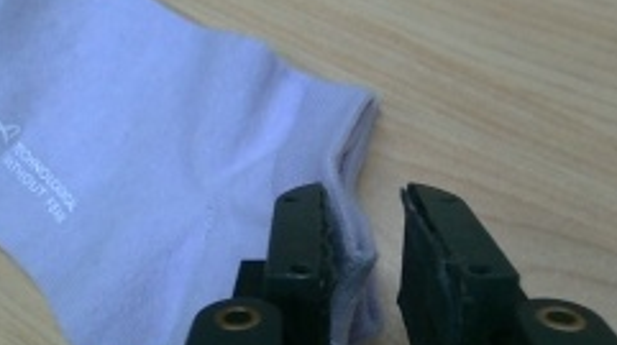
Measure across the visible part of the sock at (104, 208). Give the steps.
True size ≈ 9.0 cm
Endpoints: (55, 314), (191, 22)
Size in the image = √((191 - 55)² + (314 - 22)²) = 322 px
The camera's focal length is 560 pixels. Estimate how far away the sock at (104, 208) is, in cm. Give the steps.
Depth = focal length · true size / size in the image = 560 · 9.0 / 322 = 15.7 cm
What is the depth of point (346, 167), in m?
0.13
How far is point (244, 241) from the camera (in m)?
0.12
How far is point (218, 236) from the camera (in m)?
0.12
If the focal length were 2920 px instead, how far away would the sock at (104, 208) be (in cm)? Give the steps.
Depth = focal length · true size / size in the image = 2920 · 9.0 / 322 = 81.6 cm
